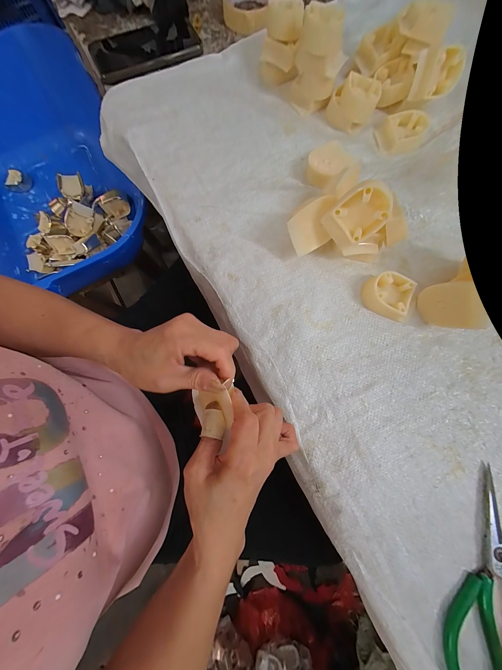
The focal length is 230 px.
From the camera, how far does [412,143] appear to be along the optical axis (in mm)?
313

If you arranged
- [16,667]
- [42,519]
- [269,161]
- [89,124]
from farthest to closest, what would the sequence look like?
[89,124], [269,161], [42,519], [16,667]

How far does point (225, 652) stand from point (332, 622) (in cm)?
35.2

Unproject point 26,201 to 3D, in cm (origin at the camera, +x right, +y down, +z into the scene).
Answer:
(-60.3, -35.7, 60.8)

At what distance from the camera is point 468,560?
0.22 m

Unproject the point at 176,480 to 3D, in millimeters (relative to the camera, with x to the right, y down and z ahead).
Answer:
(-96, 187, 292)

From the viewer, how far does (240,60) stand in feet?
1.17

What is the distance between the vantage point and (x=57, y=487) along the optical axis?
169mm

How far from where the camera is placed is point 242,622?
0.75 meters

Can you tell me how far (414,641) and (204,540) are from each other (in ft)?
0.73

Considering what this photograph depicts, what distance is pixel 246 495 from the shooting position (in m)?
0.17

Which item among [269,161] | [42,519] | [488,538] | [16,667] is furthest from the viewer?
[269,161]

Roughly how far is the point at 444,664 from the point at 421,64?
2.140 ft

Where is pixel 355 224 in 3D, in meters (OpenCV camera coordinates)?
(0.109, -0.115, 0.237)

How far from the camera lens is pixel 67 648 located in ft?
0.49

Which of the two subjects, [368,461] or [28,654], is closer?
[28,654]

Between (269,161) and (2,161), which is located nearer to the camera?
(269,161)

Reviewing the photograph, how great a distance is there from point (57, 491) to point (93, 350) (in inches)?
4.29

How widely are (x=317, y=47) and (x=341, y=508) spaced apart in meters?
0.53

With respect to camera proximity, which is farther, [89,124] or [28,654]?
[89,124]

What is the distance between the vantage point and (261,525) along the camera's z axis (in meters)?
0.39

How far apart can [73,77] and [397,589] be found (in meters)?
1.04

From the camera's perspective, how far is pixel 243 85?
350 millimetres
